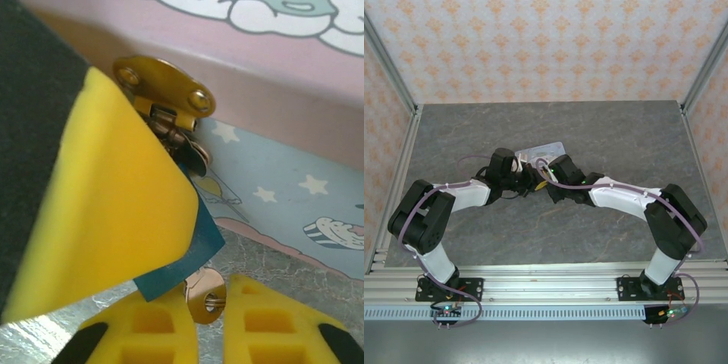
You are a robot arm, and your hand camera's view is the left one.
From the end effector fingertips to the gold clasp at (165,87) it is 6.4cm.
